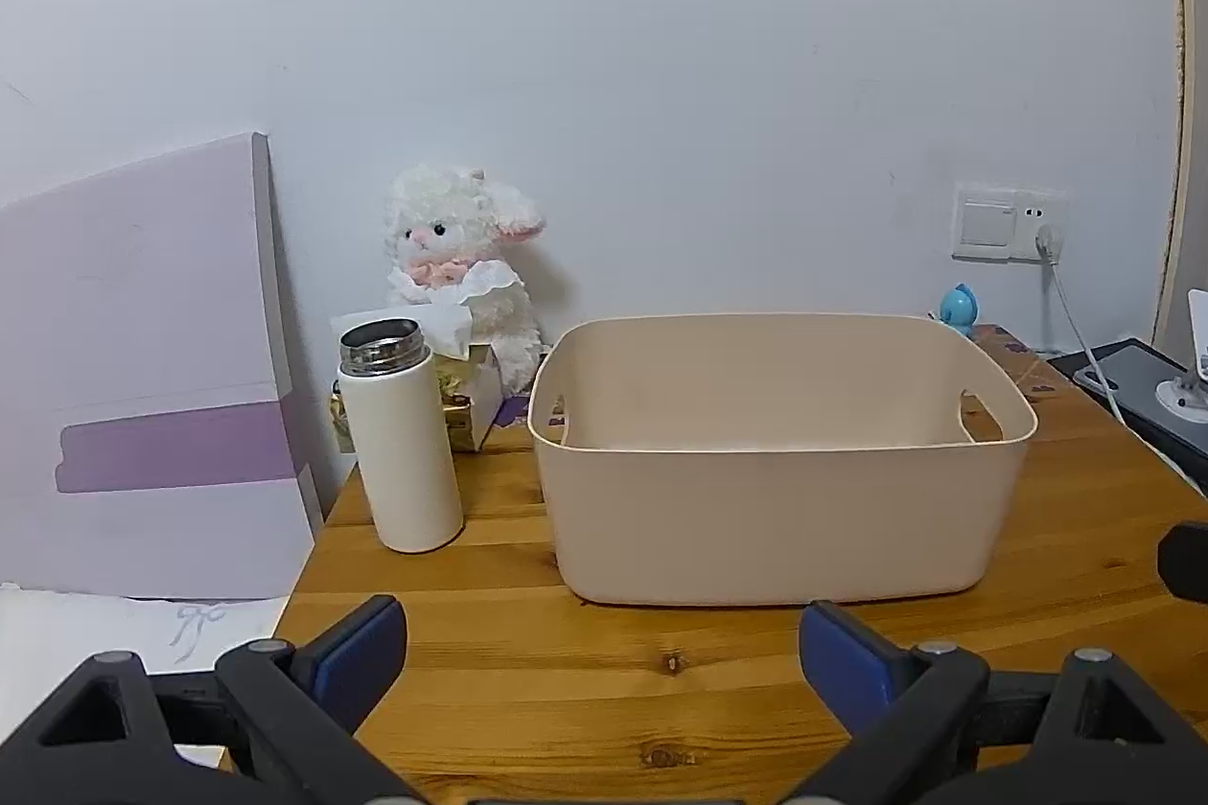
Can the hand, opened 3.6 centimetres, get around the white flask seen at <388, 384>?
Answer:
nope
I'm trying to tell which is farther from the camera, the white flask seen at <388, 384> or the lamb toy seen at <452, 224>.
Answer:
the lamb toy
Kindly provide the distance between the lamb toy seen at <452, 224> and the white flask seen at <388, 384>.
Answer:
281 millimetres
